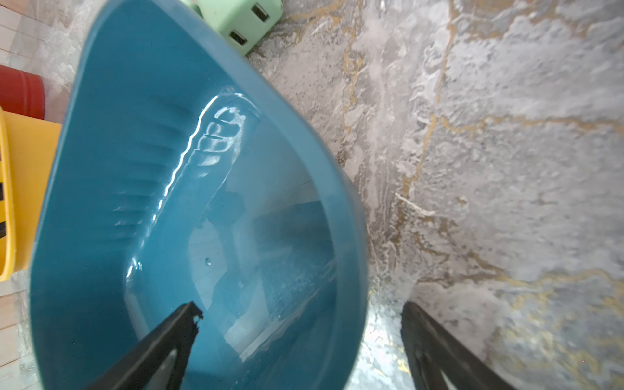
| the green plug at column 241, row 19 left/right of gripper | Left. |
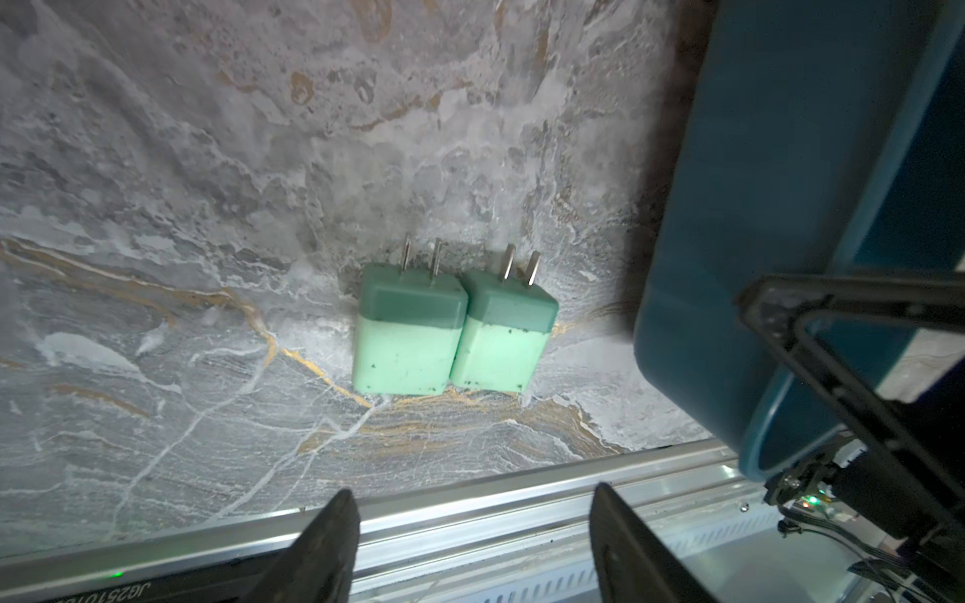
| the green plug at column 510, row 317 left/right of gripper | Right. |
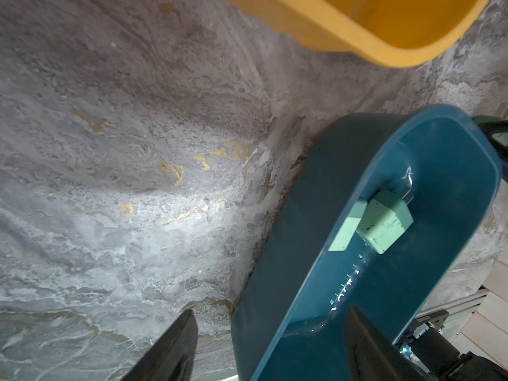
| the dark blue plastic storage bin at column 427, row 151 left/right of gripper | Right. |
